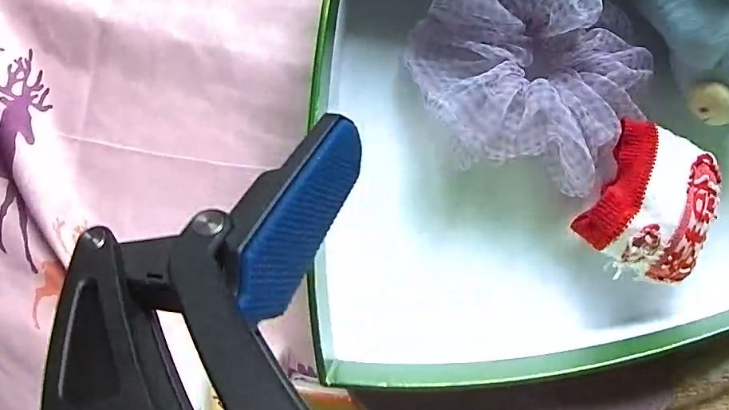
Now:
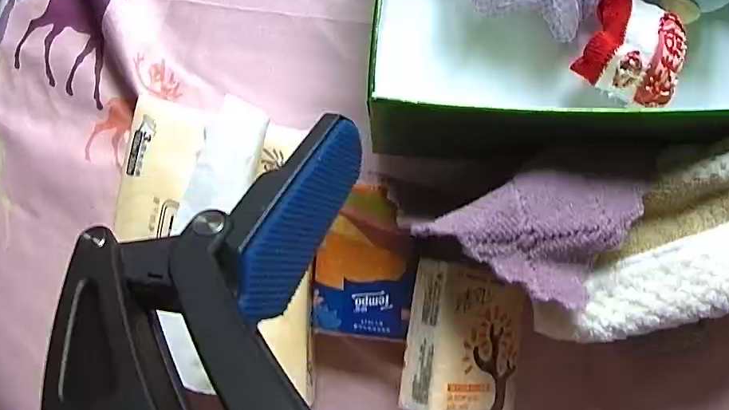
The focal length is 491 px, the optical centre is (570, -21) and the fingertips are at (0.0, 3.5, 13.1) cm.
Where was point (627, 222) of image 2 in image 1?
out of view
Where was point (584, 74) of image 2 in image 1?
[590, 241]
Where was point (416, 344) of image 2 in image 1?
out of view
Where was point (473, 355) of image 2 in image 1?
out of view
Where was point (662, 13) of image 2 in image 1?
[694, 156]
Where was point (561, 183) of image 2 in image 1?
out of view
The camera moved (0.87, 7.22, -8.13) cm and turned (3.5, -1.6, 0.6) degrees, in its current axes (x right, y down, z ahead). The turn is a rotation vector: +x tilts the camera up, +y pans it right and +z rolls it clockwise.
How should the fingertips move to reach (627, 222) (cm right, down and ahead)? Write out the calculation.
Same point in image 1: out of view, so can't triangulate
Depth by eye ~ 18.1 cm
Right of the camera ~ 2.3 cm
Down from the camera ~ 9.9 cm
Offset = (right, down, depth) - fingertips = (2.3, 9.9, 18.1) - (0.0, 3.5, 13.1) = (2.3, 6.4, 5.0) cm
Between the fingers? no
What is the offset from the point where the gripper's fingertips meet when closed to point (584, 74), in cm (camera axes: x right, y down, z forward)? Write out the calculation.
Same point in image 1: (590, 241)
Lens distortion: too large to triangulate
Depth by eye ~ 26.5 cm
Right of the camera = (x - centre x) * depth / focal length = (584 - 570) * 26.5 / 491 = 0.8 cm
Down from the camera = (y - centre y) * depth / focal length = (74 - (-21)) * 26.5 / 491 = 5.1 cm
Offset = (right, down, depth) - fingertips = (0.8, 5.1, 26.5) - (0.0, 3.5, 13.1) = (0.8, 1.6, 13.4) cm
Between the fingers? no
